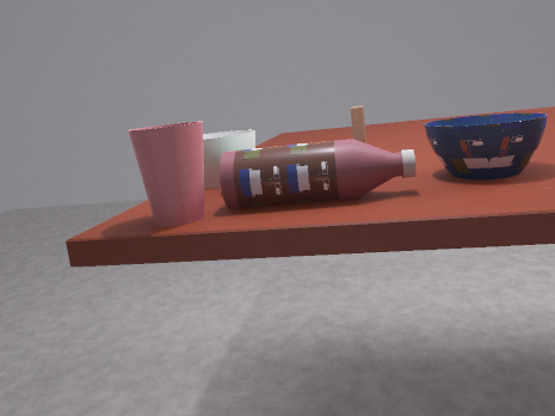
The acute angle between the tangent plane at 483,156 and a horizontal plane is 64 deg.
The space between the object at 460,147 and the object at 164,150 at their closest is 26.3 centimeters.
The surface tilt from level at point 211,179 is 73 deg.
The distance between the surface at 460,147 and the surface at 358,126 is 33.4 centimeters.
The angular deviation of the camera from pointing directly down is 77 deg.
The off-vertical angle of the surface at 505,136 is 15 deg.
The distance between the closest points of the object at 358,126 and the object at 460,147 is 23.2 centimeters.
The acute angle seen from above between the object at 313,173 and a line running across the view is 8 deg.
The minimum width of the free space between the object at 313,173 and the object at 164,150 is 1.7 centimeters.
